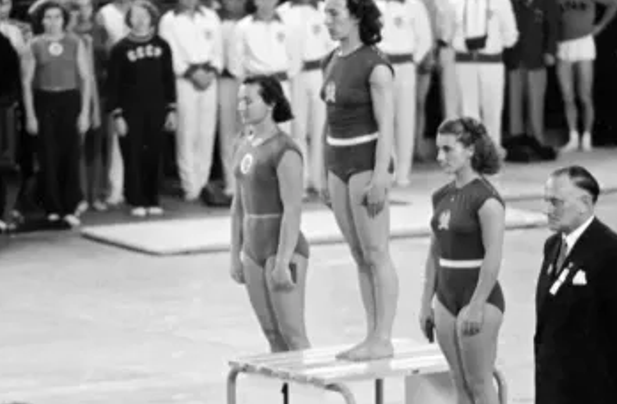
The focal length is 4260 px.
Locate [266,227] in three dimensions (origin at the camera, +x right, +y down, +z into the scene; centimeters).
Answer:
(-21, 13, 2169)

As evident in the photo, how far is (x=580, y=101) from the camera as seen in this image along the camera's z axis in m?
49.4

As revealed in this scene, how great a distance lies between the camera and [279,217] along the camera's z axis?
21.6 metres

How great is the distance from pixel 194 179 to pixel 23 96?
363 centimetres

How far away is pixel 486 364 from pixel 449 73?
27001mm

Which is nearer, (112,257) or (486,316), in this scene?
(486,316)

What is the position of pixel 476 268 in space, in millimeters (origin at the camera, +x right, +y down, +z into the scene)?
(730, 290, 18580)

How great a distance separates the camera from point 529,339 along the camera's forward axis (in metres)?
28.9

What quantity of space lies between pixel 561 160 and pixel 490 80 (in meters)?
1.96

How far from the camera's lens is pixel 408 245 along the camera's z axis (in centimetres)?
3673

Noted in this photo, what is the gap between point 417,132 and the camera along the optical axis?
47124 millimetres

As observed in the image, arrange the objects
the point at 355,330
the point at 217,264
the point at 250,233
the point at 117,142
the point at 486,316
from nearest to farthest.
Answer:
the point at 486,316, the point at 250,233, the point at 355,330, the point at 217,264, the point at 117,142

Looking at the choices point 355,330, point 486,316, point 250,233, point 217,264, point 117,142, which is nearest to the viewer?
point 486,316

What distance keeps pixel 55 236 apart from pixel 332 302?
7.17 m

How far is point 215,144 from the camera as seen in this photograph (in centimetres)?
4476

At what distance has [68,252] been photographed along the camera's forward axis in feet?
121

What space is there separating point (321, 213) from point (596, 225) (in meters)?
22.6

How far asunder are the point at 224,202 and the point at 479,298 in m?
23.8

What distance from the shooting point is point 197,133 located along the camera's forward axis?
4227cm

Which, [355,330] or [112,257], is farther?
[112,257]

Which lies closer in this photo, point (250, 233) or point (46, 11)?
point (250, 233)

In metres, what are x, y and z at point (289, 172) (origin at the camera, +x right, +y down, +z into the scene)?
(-0.09, -0.15, 21.35)

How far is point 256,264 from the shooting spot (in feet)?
71.5
